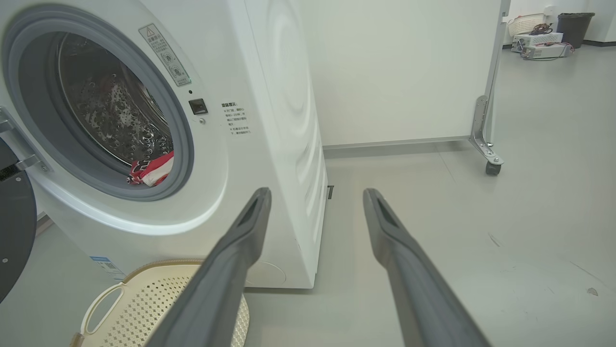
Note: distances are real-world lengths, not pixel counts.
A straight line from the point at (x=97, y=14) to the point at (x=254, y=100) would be 0.210 meters long.
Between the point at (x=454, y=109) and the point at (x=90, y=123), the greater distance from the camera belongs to the point at (x=454, y=109).
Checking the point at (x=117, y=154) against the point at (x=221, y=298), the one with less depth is the point at (x=221, y=298).
